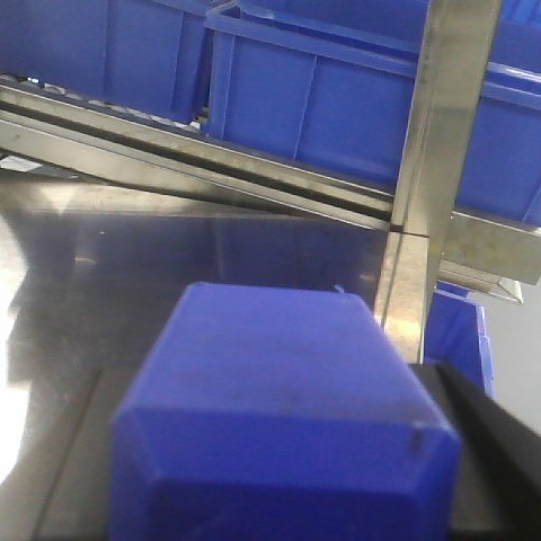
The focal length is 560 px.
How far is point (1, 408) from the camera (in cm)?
40.0
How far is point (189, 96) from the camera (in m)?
0.775
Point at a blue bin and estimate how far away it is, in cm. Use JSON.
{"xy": [334, 112], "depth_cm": 67.8}
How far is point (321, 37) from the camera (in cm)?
65.3
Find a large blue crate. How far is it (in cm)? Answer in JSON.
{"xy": [131, 53], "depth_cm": 75.3}
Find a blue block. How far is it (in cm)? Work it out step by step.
Position in the image: (274, 419)
Opposite edges: (117, 412), (440, 412)
Apparent size = 440 - 117 = 323 px
Physical size ≈ 4.1 cm
Distance from the camera = focal length · physical size / apparent size = 560 · 4.1 / 323 = 7.1 cm
